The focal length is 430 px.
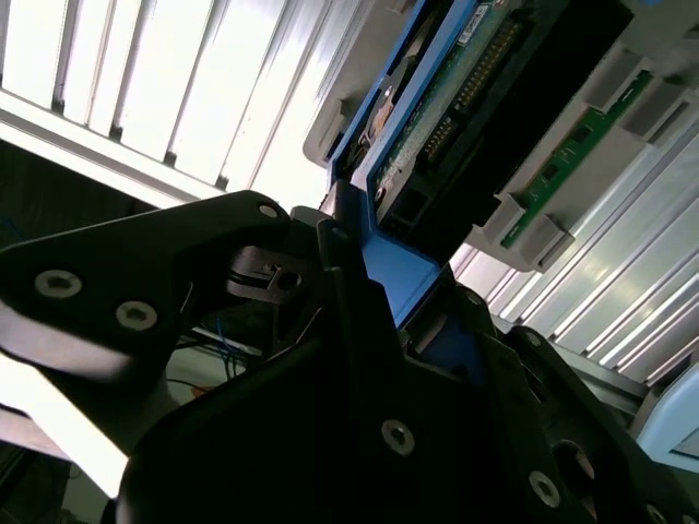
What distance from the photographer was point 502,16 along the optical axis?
105 mm

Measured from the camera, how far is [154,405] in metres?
0.068

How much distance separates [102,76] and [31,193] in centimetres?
120.0

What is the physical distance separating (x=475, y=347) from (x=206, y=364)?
1348 millimetres

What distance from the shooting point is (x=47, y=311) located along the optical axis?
62mm

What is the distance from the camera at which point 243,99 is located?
0.957ft

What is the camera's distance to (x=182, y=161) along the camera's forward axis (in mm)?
314

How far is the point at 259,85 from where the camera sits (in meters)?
0.287

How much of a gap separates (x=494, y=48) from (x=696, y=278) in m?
0.365

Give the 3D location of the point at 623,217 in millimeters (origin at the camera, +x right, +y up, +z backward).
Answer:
(212, 32, -330)

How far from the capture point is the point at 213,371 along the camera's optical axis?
134.8 cm

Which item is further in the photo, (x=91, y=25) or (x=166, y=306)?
(x=91, y=25)

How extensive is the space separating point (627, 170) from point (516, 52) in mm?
266

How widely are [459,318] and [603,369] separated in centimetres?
37.7

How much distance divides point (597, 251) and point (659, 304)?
8.6cm

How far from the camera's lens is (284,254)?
0.350 ft

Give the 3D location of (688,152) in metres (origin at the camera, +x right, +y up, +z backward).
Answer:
(0.242, 0.076, -0.304)

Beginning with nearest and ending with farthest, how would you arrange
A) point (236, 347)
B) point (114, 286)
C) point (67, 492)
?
point (114, 286)
point (236, 347)
point (67, 492)

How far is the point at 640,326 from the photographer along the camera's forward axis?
0.384 m

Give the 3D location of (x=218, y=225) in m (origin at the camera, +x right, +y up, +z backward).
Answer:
(-0.029, 0.008, -0.096)

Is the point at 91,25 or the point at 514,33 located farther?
the point at 91,25

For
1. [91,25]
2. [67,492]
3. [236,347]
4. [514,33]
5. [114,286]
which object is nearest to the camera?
[114,286]

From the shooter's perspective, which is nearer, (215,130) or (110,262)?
(110,262)
